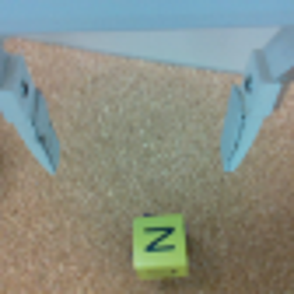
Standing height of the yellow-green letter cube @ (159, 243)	6.8 centimeters
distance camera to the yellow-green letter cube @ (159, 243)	24.9 centimeters
